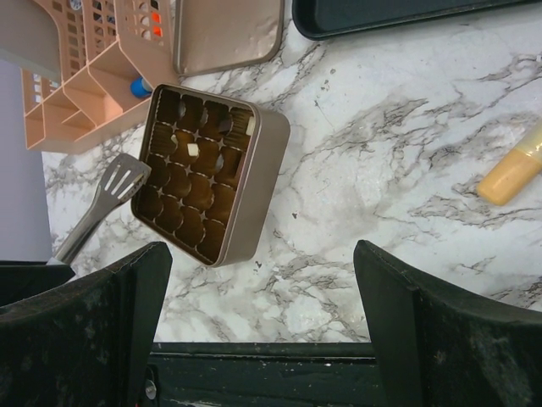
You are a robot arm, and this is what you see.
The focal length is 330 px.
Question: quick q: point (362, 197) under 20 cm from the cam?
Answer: No.

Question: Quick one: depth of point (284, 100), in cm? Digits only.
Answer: 37.7

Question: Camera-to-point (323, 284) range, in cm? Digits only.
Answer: 35.2

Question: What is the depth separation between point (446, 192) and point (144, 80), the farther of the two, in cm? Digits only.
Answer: 19.8

